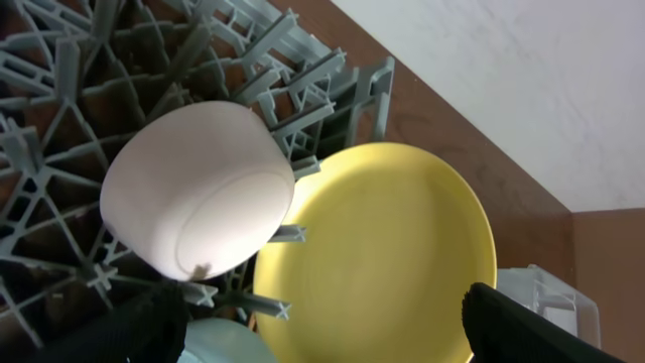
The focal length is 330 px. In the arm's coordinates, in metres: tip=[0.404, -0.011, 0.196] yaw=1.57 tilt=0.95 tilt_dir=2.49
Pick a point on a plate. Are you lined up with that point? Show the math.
Plate: pixel (388, 262)
Spot straight below the gripper: (153, 275)
Error right in the image ~ 0.133 m
Error up in the image ~ 0.011 m
Image right, in the arm's axes = (cos(yaw), sin(yaw)) = (cos(1.57), sin(1.57)) = (0.001, 1.000)
Image up, in the arm's axes = (-sin(yaw), cos(yaw)) = (-1.000, 0.001)
Move = error right * image right + error up * image up = 0.133 * (0.001, 1.000) + 0.011 * (-1.000, 0.001) = (-0.011, 0.133) m
New position = tip + move = (0.404, -0.011) + (-0.011, 0.133) = (0.393, 0.122) m
Distance to move = sqrt((-0.011)**2 + 0.133**2) = 0.133 m
Lined up (within 0.02 m)? 0.133 >= 0.02, so no
